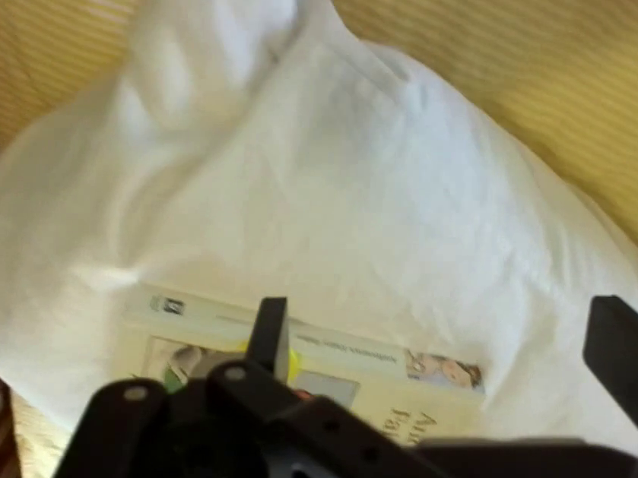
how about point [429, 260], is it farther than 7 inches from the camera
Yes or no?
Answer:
yes
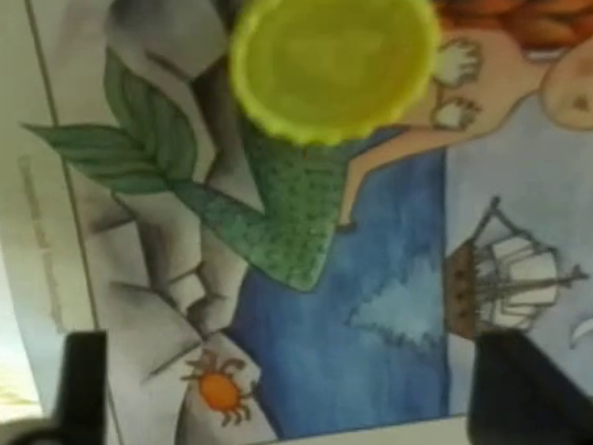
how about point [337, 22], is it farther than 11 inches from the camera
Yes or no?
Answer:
no
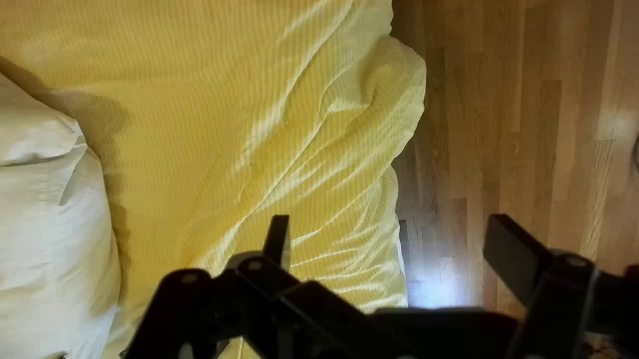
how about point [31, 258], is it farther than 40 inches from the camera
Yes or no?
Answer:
no
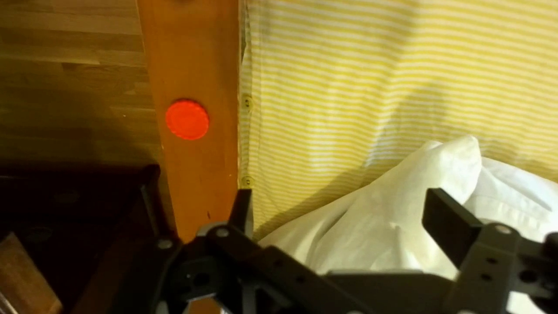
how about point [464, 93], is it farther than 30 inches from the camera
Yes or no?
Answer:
no
